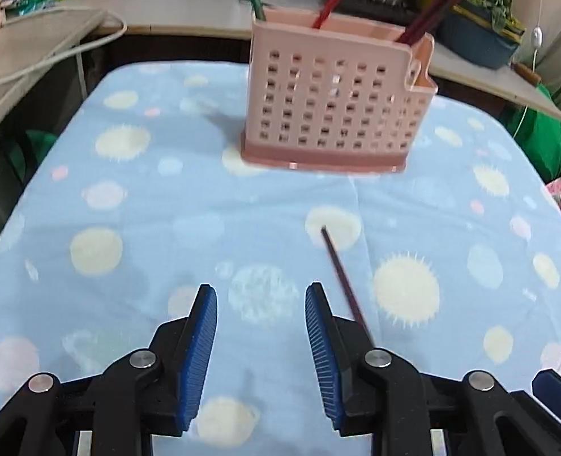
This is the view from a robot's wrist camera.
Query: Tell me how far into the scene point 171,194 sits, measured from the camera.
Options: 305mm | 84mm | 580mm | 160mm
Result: 305mm
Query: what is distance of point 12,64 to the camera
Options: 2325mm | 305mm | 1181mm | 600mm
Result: 305mm
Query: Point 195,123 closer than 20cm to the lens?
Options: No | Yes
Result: No
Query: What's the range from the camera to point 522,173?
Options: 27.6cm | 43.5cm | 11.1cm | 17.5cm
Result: 43.5cm
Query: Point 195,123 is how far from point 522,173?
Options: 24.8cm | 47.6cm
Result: 47.6cm
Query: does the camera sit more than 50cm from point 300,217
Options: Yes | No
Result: No
